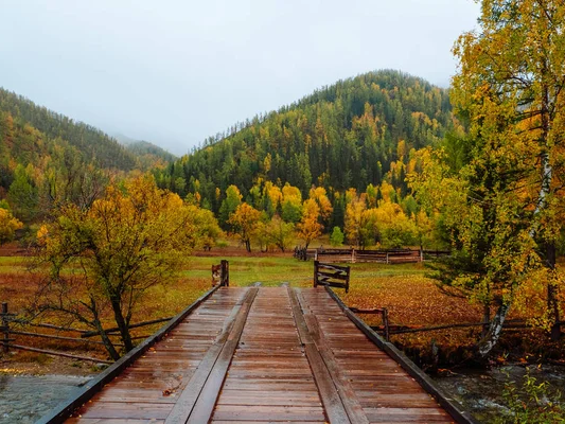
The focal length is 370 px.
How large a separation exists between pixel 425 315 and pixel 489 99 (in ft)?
42.2

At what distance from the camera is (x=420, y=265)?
4722 centimetres

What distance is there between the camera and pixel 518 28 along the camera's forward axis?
42.9 feet

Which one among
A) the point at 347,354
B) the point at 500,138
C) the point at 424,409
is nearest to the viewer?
the point at 424,409

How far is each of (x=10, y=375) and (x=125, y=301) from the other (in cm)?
535

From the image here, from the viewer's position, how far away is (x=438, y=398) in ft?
19.5

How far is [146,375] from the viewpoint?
6.84 m

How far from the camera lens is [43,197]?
534 inches

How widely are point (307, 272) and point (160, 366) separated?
3662cm

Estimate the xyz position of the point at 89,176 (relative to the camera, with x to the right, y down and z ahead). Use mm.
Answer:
(-7858, -1442, 15177)

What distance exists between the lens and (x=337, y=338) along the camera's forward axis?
9729mm

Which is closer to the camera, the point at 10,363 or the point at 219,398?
the point at 219,398

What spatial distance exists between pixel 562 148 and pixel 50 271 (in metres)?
18.6

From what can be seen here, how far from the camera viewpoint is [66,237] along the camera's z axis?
12867 mm

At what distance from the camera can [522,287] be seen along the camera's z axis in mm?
11350

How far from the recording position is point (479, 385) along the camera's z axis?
13794 mm

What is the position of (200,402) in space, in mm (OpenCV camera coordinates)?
(-1242, 2893, 5678)

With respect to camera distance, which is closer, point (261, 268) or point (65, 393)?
point (65, 393)

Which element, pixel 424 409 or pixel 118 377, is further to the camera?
pixel 118 377

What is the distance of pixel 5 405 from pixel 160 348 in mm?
9042

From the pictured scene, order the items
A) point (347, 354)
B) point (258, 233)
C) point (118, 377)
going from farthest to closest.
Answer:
point (258, 233)
point (347, 354)
point (118, 377)

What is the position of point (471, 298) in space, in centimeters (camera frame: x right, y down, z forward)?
(668, 307, 1331)

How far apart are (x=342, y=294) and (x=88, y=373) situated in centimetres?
1680
